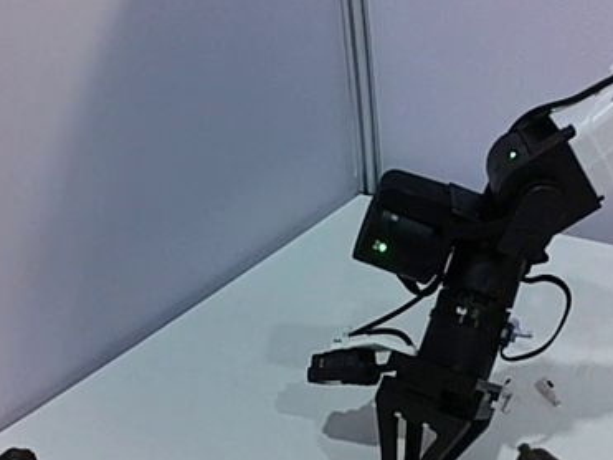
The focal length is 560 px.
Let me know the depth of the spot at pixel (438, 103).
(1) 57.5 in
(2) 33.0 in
2

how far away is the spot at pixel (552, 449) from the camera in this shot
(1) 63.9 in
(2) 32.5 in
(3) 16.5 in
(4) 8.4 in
3

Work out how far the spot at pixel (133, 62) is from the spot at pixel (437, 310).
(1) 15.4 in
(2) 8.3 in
1

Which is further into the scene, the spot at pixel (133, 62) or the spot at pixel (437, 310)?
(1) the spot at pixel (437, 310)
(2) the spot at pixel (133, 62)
2

